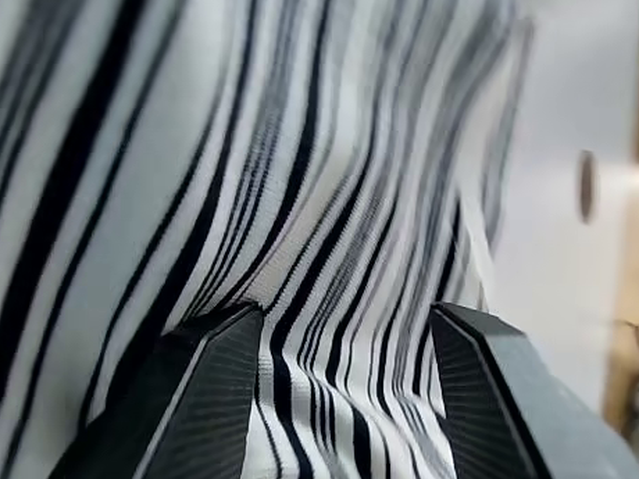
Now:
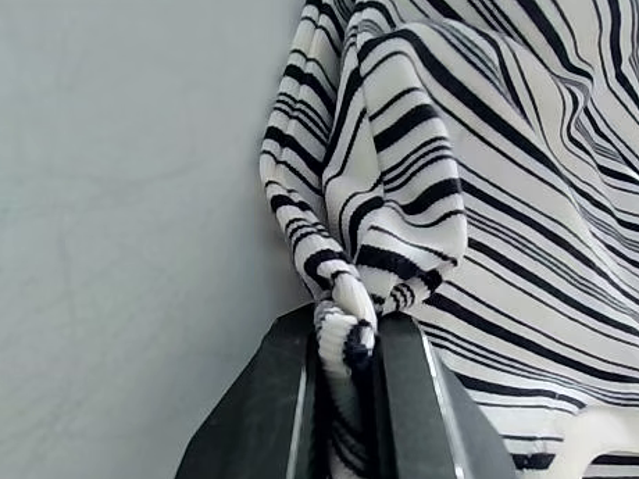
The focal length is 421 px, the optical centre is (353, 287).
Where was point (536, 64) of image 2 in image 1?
out of view
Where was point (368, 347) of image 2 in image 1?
moved
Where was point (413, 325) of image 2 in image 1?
moved
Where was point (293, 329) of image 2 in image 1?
on the gripper
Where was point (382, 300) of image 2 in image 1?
moved
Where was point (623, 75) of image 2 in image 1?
out of view
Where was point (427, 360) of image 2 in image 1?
moved
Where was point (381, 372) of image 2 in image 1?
on the gripper
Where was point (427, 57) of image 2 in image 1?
out of view
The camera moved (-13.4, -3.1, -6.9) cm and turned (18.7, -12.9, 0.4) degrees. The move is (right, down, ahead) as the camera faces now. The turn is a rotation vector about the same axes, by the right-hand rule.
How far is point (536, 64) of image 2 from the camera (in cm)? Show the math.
In image 1: out of view, so can't triangulate
Depth by eye ≈ 13.9 cm
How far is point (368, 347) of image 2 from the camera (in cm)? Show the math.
In image 1: it moved, so can't triangulate
Depth by eye ≈ 7.3 cm
